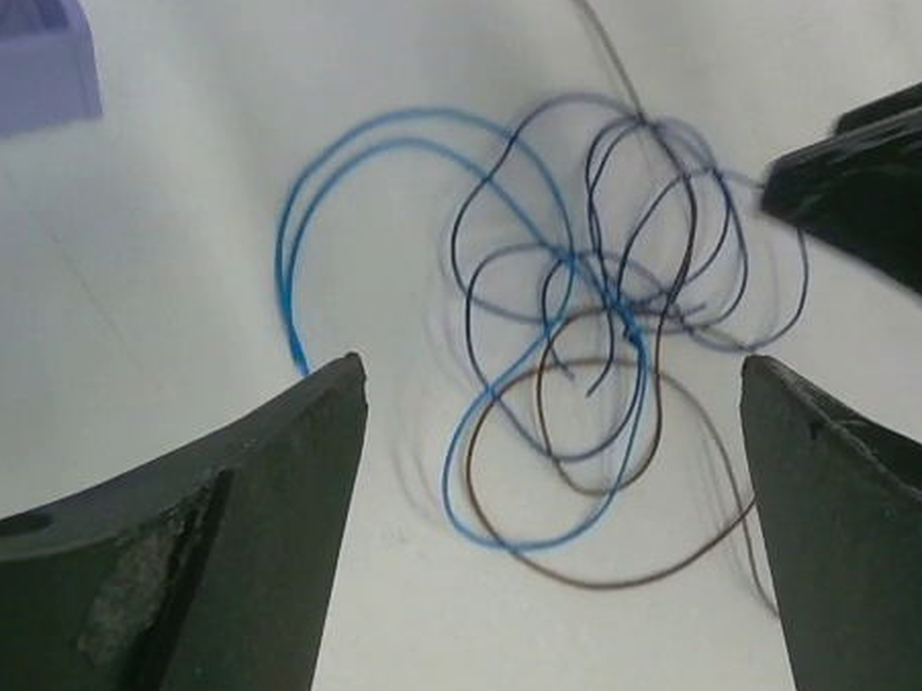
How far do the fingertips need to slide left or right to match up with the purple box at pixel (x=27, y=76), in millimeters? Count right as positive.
-142
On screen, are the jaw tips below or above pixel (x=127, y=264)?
below
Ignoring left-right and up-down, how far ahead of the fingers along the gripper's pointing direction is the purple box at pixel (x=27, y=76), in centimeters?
10
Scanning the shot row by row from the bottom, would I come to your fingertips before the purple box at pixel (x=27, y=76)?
yes
